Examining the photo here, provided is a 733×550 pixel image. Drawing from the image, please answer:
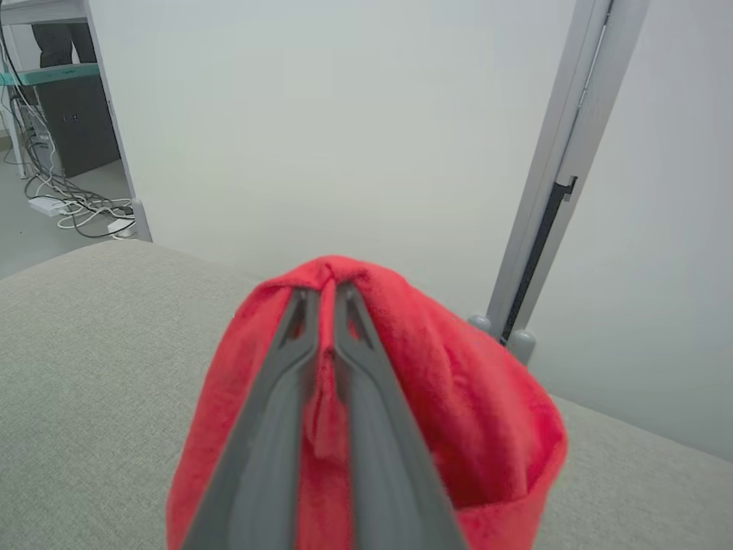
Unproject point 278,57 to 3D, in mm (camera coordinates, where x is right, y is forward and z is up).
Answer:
(-150, 613, 371)

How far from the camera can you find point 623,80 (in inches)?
17.06

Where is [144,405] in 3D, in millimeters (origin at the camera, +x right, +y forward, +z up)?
(-194, 306, -114)

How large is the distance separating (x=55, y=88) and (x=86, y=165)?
388mm

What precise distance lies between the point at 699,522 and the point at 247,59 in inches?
32.14

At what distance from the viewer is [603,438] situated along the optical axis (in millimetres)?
341

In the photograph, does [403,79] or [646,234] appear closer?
[646,234]

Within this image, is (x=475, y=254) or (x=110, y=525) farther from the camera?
(x=475, y=254)

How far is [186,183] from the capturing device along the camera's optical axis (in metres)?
0.87

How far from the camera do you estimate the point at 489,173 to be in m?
0.55

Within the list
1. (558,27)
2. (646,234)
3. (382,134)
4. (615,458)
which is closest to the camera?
(615,458)

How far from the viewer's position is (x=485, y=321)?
0.66 meters

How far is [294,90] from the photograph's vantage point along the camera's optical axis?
62.7 cm

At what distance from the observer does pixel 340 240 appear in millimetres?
729

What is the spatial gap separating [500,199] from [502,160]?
56mm

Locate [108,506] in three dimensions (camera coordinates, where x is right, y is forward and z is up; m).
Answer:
(-0.178, 0.236, -0.161)

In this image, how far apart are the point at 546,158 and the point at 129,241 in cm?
66.3

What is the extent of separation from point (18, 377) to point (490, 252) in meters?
0.61

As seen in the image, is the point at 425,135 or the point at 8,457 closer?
the point at 8,457

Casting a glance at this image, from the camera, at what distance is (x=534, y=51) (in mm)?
459

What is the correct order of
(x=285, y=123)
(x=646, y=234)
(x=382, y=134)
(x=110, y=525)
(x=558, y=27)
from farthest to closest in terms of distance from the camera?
(x=285, y=123), (x=382, y=134), (x=646, y=234), (x=558, y=27), (x=110, y=525)

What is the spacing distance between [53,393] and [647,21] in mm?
697

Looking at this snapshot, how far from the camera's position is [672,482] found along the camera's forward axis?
0.31 m
